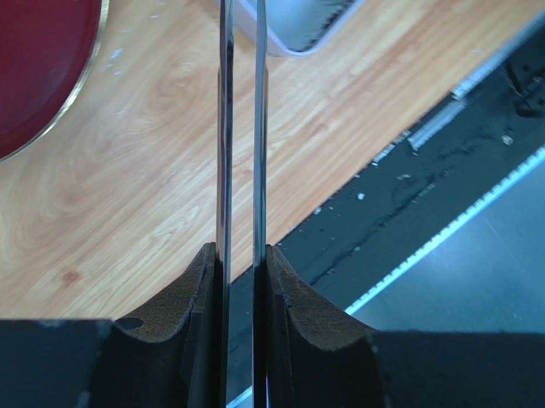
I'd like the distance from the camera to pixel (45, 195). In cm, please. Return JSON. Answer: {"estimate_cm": 28.7}
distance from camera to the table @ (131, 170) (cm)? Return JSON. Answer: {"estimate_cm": 29.7}
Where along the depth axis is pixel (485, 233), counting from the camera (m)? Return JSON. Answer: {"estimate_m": 0.410}
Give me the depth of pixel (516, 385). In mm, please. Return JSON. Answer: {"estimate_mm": 32}
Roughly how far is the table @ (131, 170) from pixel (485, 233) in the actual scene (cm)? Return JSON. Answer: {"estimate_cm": 36.6}
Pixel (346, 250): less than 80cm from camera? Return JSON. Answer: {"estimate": true}
